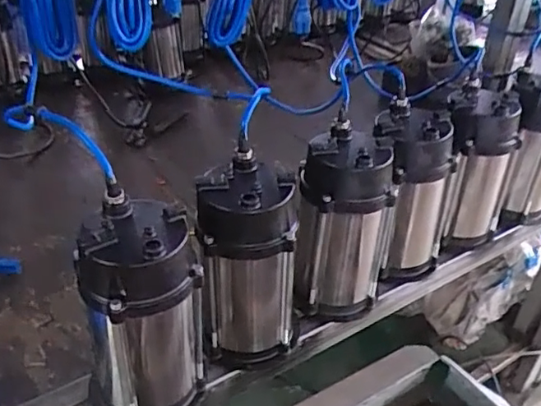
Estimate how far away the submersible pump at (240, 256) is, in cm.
71.9
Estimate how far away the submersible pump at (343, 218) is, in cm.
80.8
